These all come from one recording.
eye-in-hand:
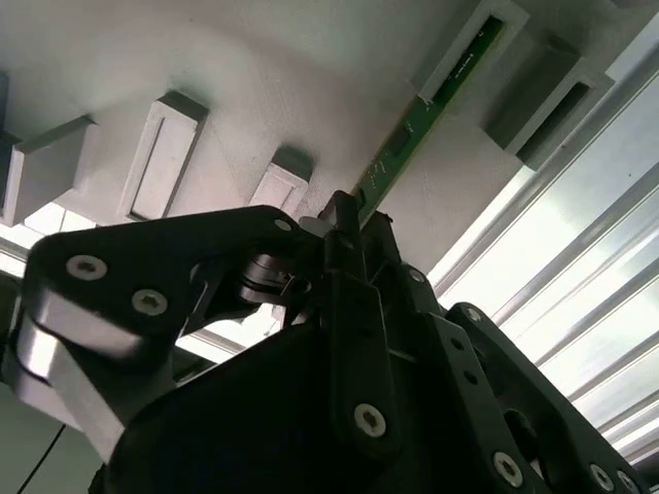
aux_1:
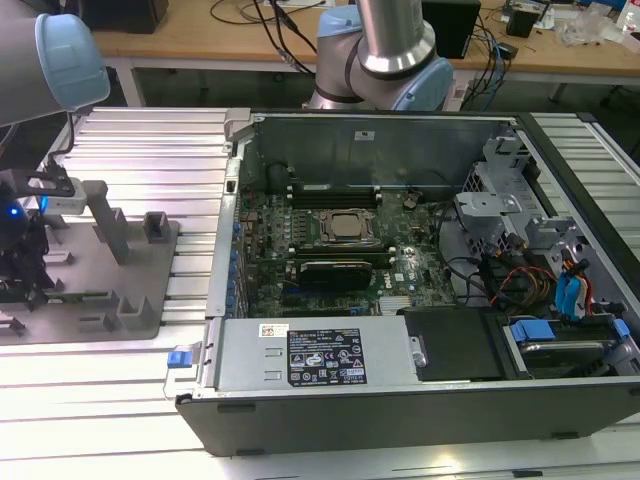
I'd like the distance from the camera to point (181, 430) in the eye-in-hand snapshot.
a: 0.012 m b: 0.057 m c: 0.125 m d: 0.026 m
b
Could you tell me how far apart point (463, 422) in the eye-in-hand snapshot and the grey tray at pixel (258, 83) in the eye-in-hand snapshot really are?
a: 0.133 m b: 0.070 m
a
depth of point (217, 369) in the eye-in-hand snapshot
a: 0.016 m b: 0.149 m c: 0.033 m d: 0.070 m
d
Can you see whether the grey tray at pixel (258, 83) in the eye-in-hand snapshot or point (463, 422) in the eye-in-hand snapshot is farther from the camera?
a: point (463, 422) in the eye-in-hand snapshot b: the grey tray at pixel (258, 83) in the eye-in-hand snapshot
b
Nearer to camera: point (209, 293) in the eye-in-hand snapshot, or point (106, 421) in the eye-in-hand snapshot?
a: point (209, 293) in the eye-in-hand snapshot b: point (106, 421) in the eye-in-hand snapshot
b
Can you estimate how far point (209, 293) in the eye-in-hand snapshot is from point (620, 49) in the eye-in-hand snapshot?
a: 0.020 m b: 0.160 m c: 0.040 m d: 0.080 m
b
